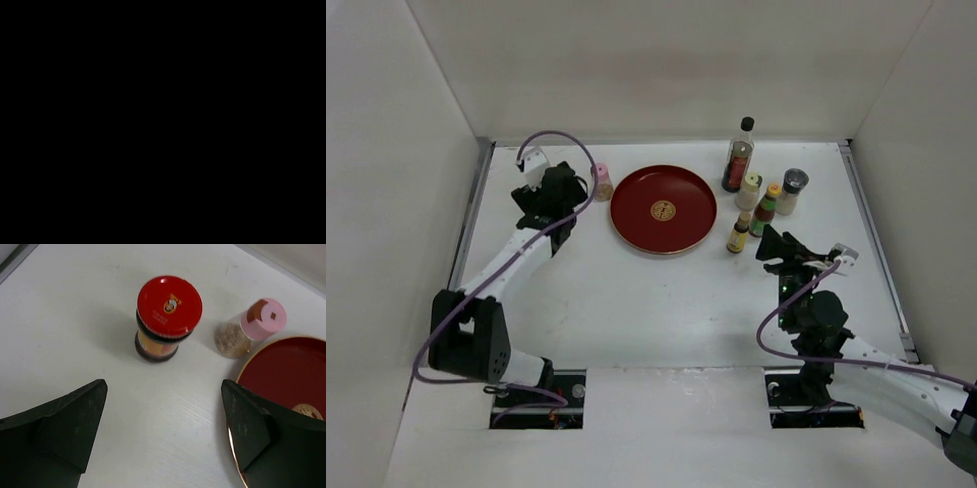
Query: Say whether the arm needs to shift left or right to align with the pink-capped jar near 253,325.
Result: Right, no doubt.
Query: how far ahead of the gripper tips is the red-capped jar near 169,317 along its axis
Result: That'd be 8.0 cm.
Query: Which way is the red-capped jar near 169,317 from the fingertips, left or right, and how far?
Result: About 0.4 cm to the right, I think.
